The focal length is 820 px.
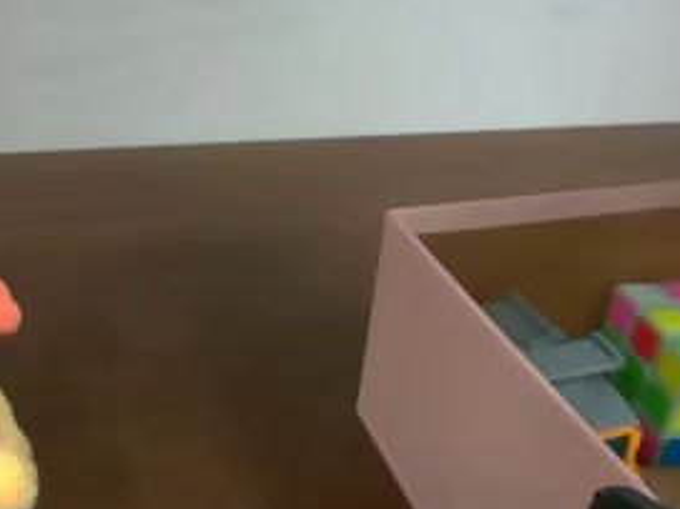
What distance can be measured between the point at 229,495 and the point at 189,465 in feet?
0.077

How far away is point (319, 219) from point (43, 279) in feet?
0.599

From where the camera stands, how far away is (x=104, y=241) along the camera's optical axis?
48.6cm

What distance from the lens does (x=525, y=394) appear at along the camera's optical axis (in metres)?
0.253

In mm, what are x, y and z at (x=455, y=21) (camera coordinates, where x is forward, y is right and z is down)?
(650, 86, -180)

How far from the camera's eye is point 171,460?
336 mm

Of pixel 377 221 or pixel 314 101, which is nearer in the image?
pixel 377 221

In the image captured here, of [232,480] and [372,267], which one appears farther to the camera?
[372,267]

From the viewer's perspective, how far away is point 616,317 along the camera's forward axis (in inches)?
15.04

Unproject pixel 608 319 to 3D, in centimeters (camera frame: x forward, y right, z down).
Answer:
(38.6, 11.6, 2.9)

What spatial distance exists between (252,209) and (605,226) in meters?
0.243

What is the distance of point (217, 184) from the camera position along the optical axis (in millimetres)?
567

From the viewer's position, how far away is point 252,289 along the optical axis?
17.92 inches

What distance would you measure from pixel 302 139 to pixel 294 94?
3.8 cm

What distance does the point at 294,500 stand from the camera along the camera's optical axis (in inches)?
12.84

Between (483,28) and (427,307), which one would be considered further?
(483,28)

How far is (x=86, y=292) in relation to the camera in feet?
1.427

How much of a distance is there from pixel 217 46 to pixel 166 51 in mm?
38

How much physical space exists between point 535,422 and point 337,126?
443mm

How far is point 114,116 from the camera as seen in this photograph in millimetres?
599

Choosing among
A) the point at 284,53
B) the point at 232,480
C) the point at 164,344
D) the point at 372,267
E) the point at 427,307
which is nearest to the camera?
the point at 427,307

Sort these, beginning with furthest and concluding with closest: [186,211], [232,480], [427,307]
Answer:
[186,211]
[232,480]
[427,307]

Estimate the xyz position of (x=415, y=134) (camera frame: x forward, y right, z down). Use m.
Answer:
(0.685, 0.058, -0.099)
